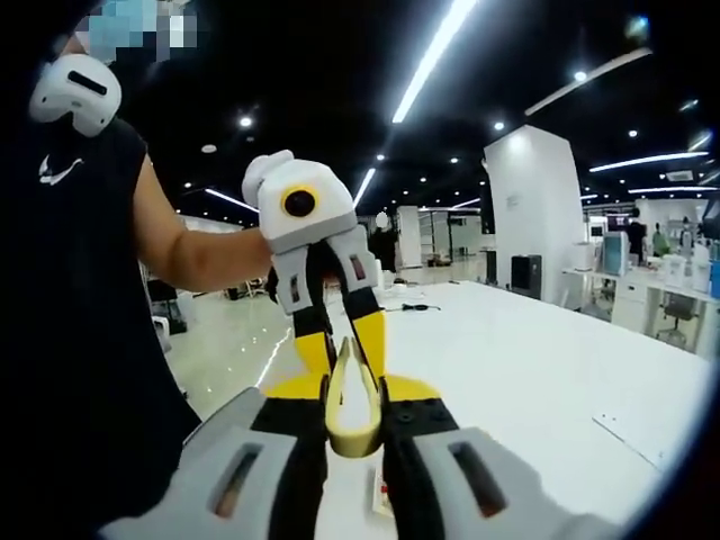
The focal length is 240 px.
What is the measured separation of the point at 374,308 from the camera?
15.4cm

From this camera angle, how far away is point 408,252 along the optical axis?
551.4 cm

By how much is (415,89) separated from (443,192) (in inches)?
137.84

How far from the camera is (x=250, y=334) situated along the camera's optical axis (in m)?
3.165

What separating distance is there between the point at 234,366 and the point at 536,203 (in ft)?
13.062

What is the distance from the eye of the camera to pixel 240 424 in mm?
260

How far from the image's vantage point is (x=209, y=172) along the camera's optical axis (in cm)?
345.0

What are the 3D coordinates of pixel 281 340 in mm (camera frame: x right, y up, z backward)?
(-994, -910, -2966)

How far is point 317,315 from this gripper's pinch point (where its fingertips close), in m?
0.057

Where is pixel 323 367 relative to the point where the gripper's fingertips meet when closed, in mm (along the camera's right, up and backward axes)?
(-32, -4, -11)

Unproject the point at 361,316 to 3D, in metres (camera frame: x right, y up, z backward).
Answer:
(0.003, -0.029, -0.152)

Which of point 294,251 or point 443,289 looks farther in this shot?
point 443,289

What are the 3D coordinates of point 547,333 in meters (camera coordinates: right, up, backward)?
(0.731, -0.235, -0.666)

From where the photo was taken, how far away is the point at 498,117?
2220mm

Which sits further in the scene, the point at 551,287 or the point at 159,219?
the point at 551,287

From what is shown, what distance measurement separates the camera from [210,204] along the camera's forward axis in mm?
4662

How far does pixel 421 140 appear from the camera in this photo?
3126mm

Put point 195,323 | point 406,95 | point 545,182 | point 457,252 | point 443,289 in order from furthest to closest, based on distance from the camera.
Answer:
1. point 457,252
2. point 195,323
3. point 545,182
4. point 406,95
5. point 443,289

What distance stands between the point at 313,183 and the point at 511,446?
508mm

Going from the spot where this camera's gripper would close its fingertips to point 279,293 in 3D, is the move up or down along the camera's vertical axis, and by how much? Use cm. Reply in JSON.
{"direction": "up", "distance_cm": 3.9}

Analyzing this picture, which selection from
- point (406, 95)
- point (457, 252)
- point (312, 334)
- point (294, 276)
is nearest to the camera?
point (312, 334)

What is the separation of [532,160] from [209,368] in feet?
14.717

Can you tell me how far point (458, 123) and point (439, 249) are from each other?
3235mm

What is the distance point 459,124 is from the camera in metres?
2.567

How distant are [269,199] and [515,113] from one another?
3464 millimetres

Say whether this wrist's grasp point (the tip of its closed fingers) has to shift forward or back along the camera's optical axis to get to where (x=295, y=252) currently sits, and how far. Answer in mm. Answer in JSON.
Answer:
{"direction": "forward", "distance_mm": 65}

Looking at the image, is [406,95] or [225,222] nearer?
[406,95]
